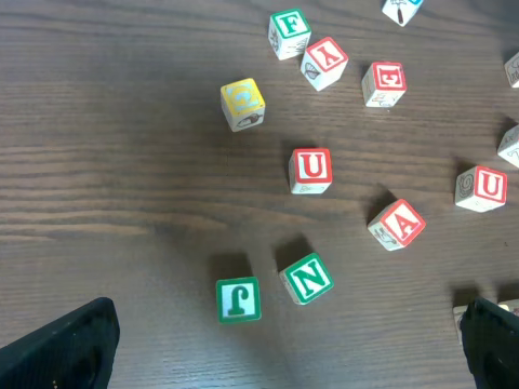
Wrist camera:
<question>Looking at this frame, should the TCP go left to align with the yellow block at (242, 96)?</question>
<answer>yes</answer>
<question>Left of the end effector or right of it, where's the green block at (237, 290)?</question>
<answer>That's left.</answer>
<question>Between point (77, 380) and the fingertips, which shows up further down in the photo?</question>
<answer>In the photo, point (77, 380) appears further down.</answer>
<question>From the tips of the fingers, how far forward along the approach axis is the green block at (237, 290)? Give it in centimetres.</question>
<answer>Roughly 12.6 cm.</answer>
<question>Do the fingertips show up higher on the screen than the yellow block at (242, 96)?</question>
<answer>No.</answer>
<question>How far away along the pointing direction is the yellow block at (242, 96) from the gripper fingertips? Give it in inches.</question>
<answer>Close to 9.1 in.</answer>
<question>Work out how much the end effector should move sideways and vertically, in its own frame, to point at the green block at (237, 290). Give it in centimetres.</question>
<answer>Move the gripper 3.5 cm to the left and 10.0 cm down.</answer>
